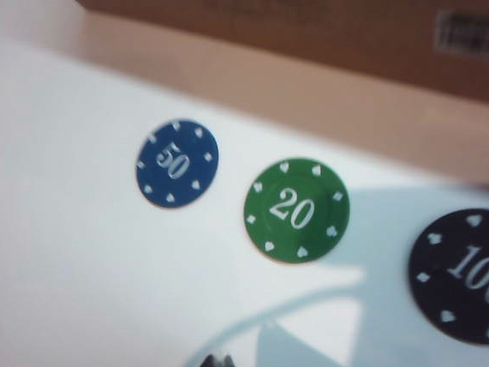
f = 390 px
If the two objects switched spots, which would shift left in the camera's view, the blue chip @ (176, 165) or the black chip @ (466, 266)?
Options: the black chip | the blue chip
the black chip
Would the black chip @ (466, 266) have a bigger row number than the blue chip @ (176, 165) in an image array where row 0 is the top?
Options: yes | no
yes
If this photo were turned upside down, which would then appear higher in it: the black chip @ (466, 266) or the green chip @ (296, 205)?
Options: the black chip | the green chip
the black chip
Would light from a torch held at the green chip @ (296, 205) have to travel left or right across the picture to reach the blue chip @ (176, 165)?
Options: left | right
left
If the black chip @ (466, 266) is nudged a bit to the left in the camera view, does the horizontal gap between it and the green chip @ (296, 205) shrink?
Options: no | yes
yes
